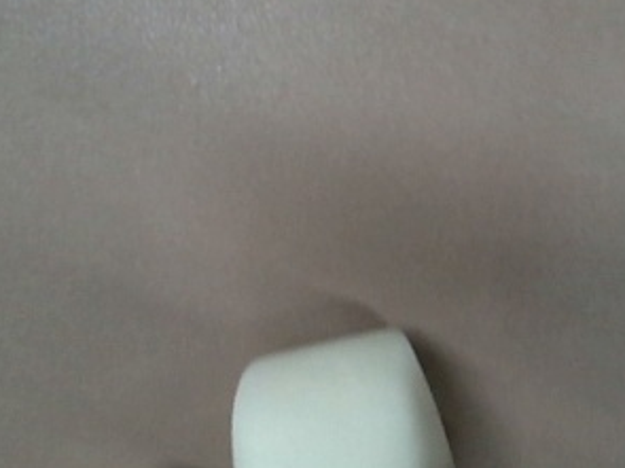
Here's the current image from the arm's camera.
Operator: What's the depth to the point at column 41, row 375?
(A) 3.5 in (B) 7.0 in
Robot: B
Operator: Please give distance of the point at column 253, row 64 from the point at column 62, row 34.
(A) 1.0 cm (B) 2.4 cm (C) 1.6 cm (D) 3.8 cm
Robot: D
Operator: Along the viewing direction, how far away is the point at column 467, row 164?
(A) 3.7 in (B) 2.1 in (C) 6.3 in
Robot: C
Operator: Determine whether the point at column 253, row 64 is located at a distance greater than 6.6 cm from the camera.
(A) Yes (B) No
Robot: A
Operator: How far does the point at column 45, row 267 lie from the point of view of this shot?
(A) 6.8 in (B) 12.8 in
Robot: A
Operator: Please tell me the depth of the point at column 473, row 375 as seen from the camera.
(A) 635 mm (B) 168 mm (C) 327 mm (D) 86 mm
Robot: B
